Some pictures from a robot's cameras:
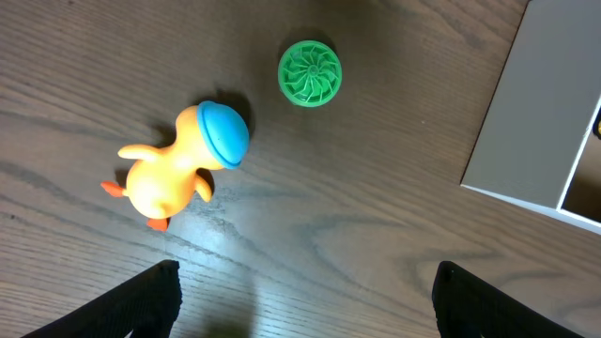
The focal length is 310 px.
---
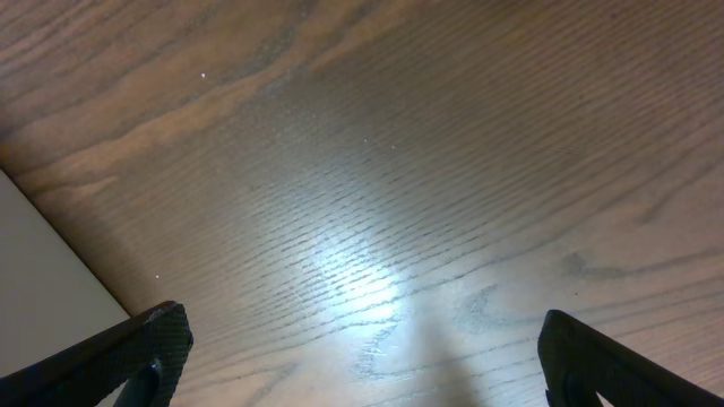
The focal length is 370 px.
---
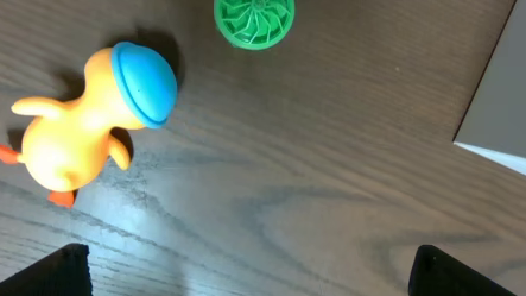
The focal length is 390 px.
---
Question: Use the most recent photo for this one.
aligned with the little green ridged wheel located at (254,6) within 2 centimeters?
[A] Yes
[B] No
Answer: B

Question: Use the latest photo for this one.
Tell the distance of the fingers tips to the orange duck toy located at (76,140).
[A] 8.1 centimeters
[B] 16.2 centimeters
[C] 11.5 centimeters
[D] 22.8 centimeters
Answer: B

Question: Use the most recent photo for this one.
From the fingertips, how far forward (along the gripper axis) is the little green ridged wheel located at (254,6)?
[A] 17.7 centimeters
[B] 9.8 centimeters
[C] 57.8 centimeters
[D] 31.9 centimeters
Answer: A

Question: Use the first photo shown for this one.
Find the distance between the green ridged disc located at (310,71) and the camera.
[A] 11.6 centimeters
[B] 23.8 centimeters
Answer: B

